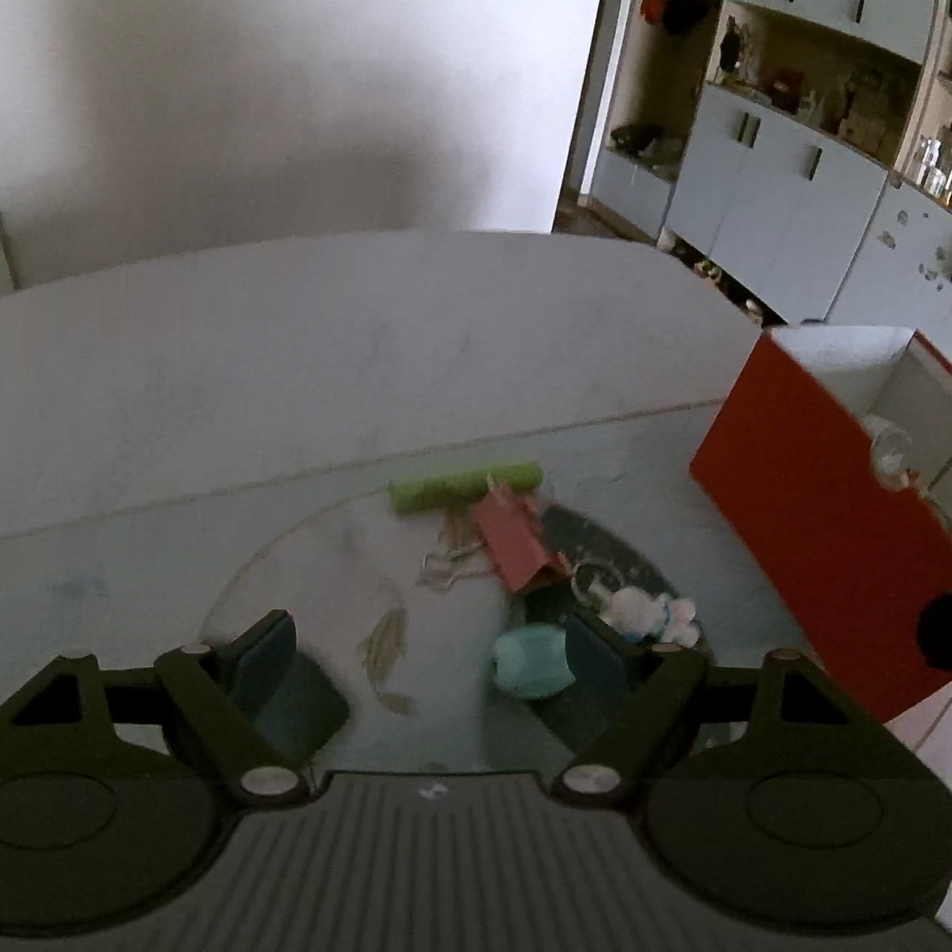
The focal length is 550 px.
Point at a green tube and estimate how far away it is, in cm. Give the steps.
Position in the image: (465, 485)
Edges: (390, 500), (543, 474)
Size in the image = √((543 − 390)² + (500 − 474)²) = 155 px
True size ≈ 7.8 cm
Distance from the camera = focal length × true size / size in the image = 550 × 7.8 / 155 = 27.7 cm
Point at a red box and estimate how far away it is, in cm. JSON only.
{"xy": [826, 513], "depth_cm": 22.0}
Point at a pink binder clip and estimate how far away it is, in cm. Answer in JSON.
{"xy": [516, 540], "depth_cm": 24.3}
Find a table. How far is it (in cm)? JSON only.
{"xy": [291, 381], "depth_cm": 32.3}
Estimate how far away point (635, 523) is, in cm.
27.9
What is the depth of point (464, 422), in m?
0.315
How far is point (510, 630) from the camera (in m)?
0.228
